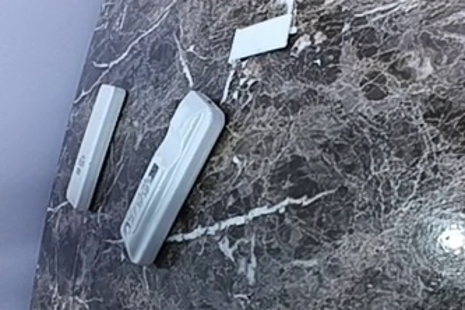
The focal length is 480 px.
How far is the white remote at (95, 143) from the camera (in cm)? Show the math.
Physical size ~ 13.4 cm
Edges: (75, 207), (113, 87)
Size in pixels = sqrt((113 - 75)**2 + (207 - 87)**2) = 126 px
Depth = focal length * physical size / size in pixels = 480 * 13.4 / 126 = 51.0 cm
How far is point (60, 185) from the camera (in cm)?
63.1
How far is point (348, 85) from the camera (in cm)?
23.4
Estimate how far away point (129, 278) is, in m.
0.390
